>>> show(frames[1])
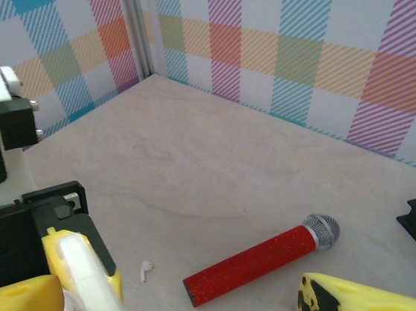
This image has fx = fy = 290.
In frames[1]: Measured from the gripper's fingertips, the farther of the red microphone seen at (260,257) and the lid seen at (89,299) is the red microphone.
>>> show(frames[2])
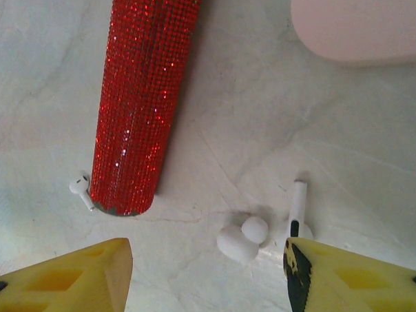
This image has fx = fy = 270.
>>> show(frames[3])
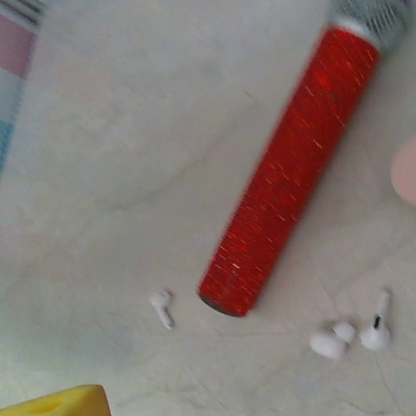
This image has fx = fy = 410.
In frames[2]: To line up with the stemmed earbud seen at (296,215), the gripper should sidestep right.
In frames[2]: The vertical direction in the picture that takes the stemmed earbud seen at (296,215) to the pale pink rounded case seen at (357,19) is up.
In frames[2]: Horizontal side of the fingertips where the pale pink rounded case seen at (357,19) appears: right
